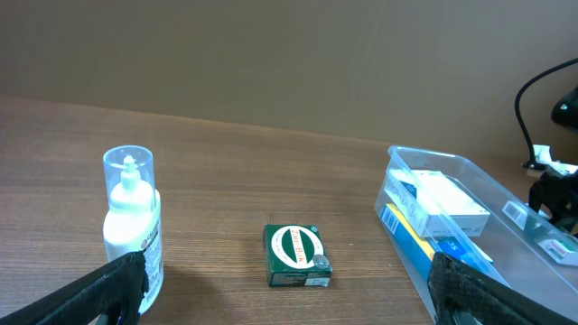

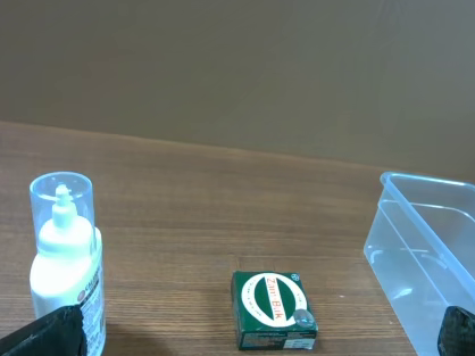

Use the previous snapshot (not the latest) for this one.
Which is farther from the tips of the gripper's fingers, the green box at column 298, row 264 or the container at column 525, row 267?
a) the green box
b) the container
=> b
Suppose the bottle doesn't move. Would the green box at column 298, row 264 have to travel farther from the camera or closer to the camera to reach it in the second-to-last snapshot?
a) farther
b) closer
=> b
